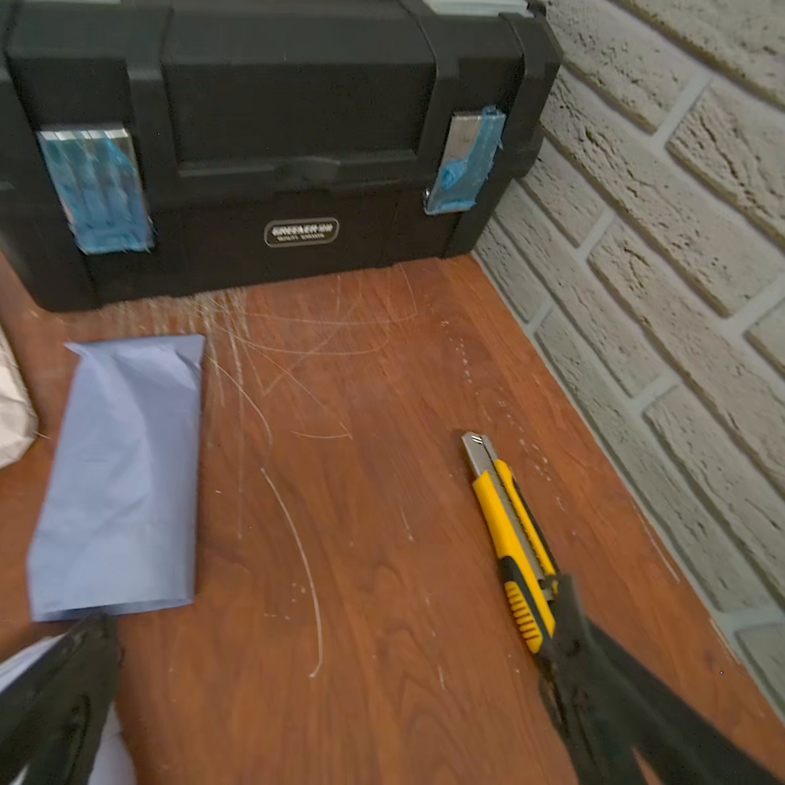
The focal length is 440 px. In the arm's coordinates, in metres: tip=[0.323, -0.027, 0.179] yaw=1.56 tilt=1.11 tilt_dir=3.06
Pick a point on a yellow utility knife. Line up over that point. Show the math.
Yellow utility knife: pixel (511, 537)
Where the gripper would land: (298, 697)
Offset right in the image ≈ 0.131 m
Offset up in the image ≈ 0.081 m
Image right, in the arm's axes = (cos(yaw), sin(yaw)) = (cos(1.56), sin(1.56)) = (0.011, 1.000)
Image up, in the arm's axes = (-sin(yaw), cos(yaw)) = (-1.000, 0.011)
Move = offset right × image right + offset up × image up = 0.131 × (0.011, 1.000) + 0.081 × (-1.000, 0.011) = (-0.080, 0.132) m
Goal = tip + move = (0.323, -0.027) + (-0.080, 0.132) = (0.243, 0.105) m
Distance to move = √((-0.080)² + 0.132²) = 0.154 m
Lined up already (within 0.02 m)? 0.154 ≥ 0.02, so no
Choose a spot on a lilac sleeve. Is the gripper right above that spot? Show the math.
Lilac sleeve: pixel (127, 483)
Where the gripper would land: (298, 697)
Offset right in the image ≈ -0.104 m
Offset up in the image ≈ 0.091 m
Image right, in the arm's axes = (cos(yaw), sin(yaw)) = (cos(1.56), sin(1.56)) = (0.011, 1.000)
Image up, in the arm's axes = (-sin(yaw), cos(yaw)) = (-1.000, 0.011)
Move = offset right × image right + offset up × image up = -0.104 × (0.011, 1.000) + 0.091 × (-1.000, 0.011) = (-0.092, -0.103) m
Goal = tip + move = (0.323, -0.027) + (-0.092, -0.103) = (0.231, -0.130) m
Distance to move = √((-0.092)² + (-0.103)²) = 0.138 m
Lined up (within 0.02 m)? 0.138 ≥ 0.02, so no
